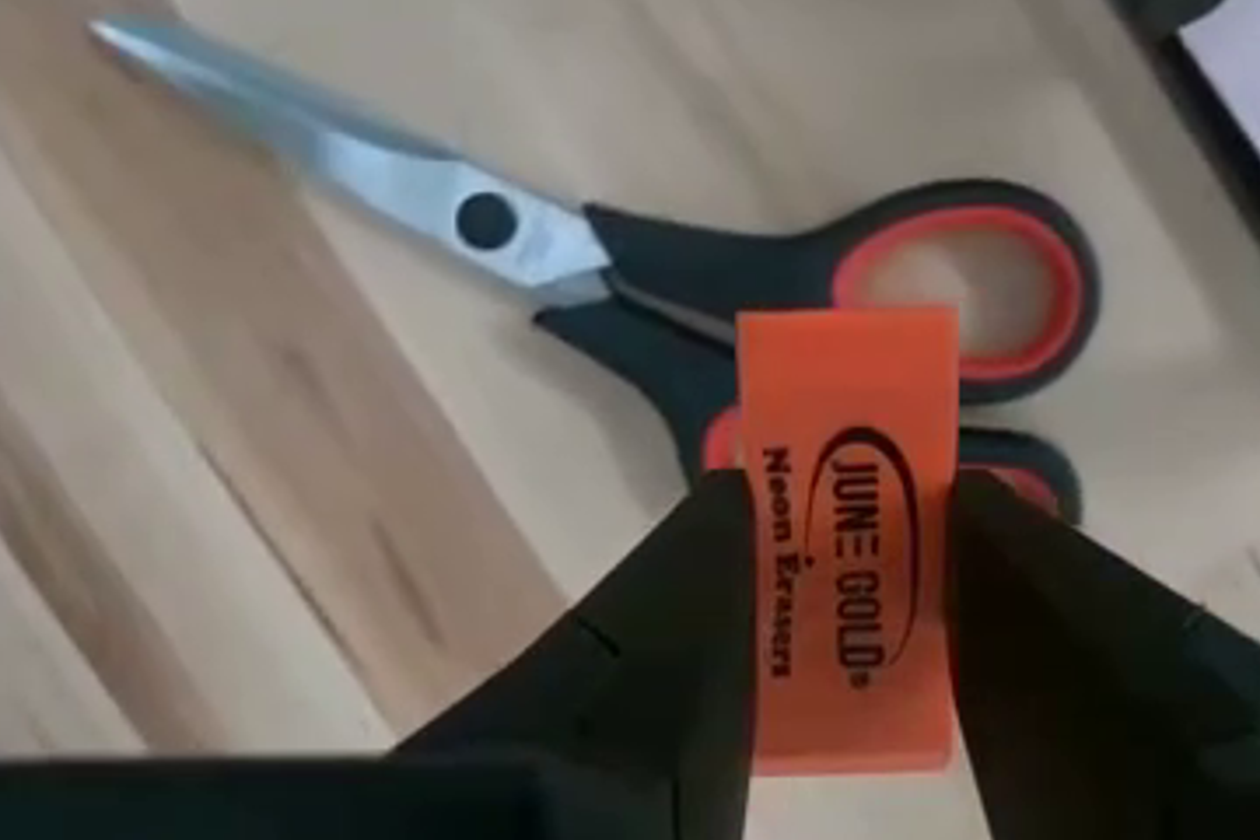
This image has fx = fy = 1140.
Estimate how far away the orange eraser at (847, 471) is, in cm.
10.4
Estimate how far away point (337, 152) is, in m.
0.199
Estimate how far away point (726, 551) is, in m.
0.085
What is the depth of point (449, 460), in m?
0.208
